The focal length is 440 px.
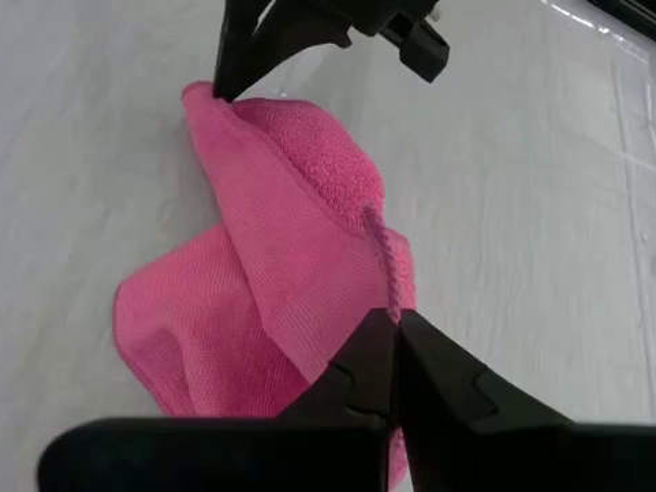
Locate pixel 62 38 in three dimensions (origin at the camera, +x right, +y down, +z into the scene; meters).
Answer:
(-0.153, -0.119, 0.263)

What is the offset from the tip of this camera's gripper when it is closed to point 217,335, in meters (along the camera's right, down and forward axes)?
(-0.073, 0.027, 0.123)

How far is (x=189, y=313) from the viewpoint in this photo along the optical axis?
23.3 cm

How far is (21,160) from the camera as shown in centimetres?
23.7

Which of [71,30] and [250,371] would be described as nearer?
[250,371]

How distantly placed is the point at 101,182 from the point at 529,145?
13.20 inches

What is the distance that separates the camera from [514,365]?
307mm

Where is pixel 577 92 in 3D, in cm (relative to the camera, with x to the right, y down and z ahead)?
(25.4, -15.6, 43.3)

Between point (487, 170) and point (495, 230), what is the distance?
5.2 cm

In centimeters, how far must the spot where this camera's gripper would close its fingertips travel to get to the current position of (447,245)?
22.2

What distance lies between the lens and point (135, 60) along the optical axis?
0.276 metres

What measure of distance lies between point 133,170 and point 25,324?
95 millimetres

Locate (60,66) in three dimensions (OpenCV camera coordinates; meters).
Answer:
(-0.150, -0.101, 0.258)

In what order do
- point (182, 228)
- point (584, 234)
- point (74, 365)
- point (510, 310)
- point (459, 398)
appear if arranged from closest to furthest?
point (459, 398)
point (74, 365)
point (182, 228)
point (510, 310)
point (584, 234)

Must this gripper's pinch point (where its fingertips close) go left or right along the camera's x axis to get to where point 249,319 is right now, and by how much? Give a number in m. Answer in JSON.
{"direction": "left", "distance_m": 0.058}

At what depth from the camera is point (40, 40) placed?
0.258 m

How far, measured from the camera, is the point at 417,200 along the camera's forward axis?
321 millimetres

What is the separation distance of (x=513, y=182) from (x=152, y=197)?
10.90 inches

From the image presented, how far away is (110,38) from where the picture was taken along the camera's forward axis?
0.274 m

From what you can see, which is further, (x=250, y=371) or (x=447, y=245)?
(x=447, y=245)

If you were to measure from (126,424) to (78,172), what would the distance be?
0.245m

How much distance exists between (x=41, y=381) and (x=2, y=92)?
0.153 metres

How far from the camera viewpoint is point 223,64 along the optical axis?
0.233m

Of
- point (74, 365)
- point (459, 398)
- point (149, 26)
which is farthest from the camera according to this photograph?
point (149, 26)

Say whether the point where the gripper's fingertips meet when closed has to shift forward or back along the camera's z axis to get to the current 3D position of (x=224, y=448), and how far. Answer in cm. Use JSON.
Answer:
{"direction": "back", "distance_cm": 7.3}

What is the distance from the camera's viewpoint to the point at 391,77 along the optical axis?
0.348 m

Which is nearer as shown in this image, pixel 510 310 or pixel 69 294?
pixel 69 294
